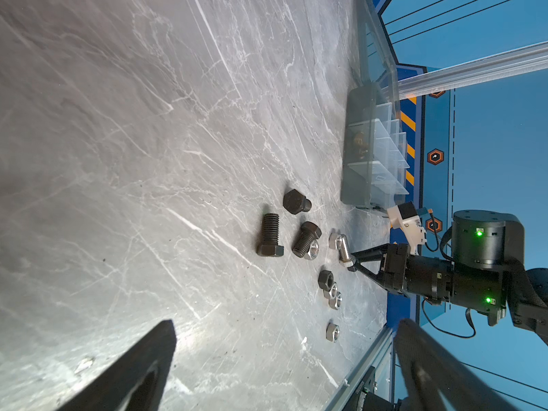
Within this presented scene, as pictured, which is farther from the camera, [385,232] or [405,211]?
[385,232]

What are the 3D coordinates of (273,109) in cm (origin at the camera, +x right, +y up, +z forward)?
(0.0, 9.7, 24.6)

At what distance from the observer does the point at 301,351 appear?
12.04 inches

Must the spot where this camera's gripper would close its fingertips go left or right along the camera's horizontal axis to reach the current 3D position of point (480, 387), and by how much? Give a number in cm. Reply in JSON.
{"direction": "right", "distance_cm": 5.1}

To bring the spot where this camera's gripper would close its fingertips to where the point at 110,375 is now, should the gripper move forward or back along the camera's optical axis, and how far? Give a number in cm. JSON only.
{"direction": "back", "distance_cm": 2.7}

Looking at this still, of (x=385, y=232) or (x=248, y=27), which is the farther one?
(x=385, y=232)

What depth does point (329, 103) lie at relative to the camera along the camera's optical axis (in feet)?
1.14

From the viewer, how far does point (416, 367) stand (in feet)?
0.27

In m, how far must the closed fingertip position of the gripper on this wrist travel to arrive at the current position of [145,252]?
0.11

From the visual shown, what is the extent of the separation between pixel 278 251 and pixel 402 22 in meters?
0.62

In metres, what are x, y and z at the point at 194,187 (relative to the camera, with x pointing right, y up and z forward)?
(-0.060, 0.013, 0.179)

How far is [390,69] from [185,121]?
25.15 inches

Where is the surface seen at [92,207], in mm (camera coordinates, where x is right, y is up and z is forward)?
(-100, -1, 133)

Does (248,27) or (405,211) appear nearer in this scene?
(248,27)

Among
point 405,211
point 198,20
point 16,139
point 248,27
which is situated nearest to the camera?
point 16,139

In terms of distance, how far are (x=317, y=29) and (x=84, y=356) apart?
1.276ft

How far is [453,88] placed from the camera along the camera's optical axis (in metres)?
0.67

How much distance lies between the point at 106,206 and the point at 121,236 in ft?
0.06

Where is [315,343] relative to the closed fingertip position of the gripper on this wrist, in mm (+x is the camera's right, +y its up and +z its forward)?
(55, -138, 238)

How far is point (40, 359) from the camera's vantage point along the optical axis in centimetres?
12.0

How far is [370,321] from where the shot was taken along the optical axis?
1.773 feet

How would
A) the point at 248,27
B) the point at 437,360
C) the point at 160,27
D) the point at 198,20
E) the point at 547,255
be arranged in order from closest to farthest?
1. the point at 437,360
2. the point at 160,27
3. the point at 198,20
4. the point at 248,27
5. the point at 547,255

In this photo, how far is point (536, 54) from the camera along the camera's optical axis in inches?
20.16

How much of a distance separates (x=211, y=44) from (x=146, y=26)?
5.0 centimetres

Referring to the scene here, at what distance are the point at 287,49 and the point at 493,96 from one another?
27.64 inches

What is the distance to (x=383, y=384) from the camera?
0.65 m

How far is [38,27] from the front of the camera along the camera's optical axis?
115 millimetres
